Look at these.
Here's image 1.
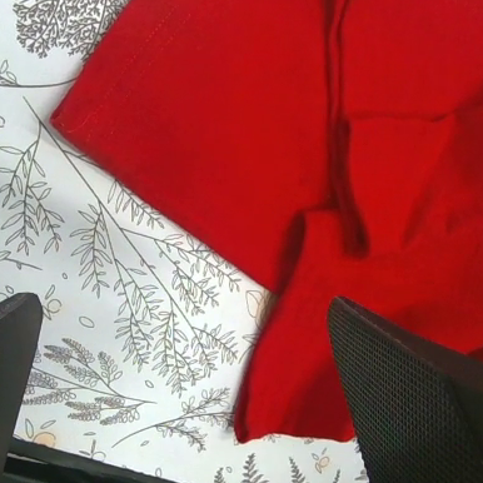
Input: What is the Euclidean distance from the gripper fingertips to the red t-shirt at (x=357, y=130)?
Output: 0.138 m
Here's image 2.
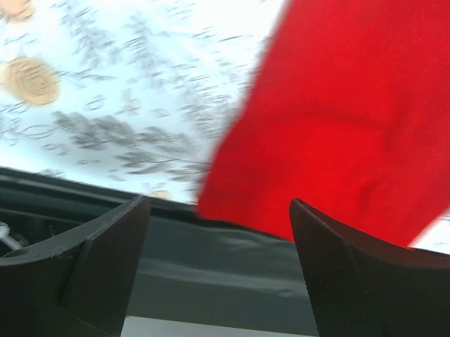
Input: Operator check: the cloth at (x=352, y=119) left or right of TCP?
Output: Right
